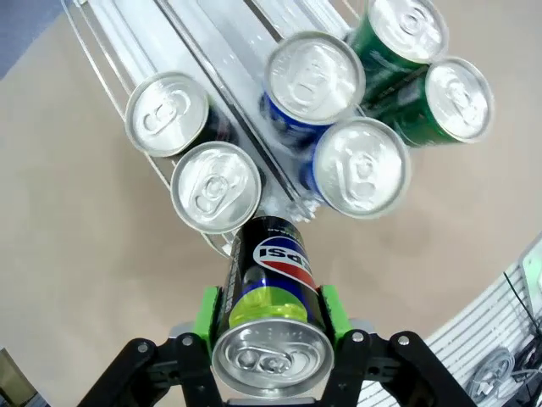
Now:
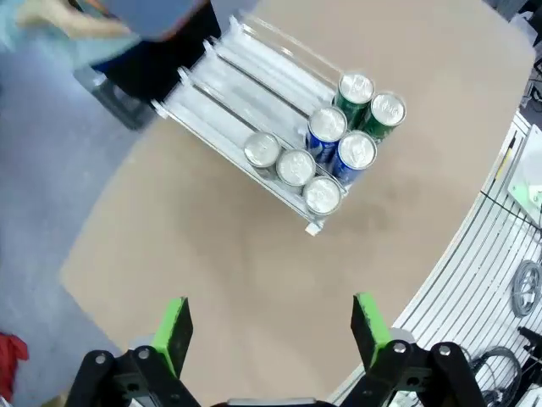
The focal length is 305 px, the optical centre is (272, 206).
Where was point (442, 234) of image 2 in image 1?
[432, 315]
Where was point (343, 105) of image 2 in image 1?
[365, 50]
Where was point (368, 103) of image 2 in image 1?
[423, 67]
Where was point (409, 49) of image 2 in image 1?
[487, 25]
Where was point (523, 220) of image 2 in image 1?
[521, 301]
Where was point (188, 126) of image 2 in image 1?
[100, 25]
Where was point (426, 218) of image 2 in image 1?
[420, 287]
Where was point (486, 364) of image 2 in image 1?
out of view
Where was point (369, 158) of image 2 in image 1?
[385, 195]
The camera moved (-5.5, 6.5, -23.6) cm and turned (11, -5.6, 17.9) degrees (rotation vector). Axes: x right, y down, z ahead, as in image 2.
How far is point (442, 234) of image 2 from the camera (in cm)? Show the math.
Match in image 1: (432, 315)
Lens distortion: too large to triangulate
Estimated depth ≈ 50.7 cm
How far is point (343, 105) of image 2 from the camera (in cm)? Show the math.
Match in image 1: (365, 50)
Lens distortion: too large to triangulate
Estimated depth ≈ 41.3 cm
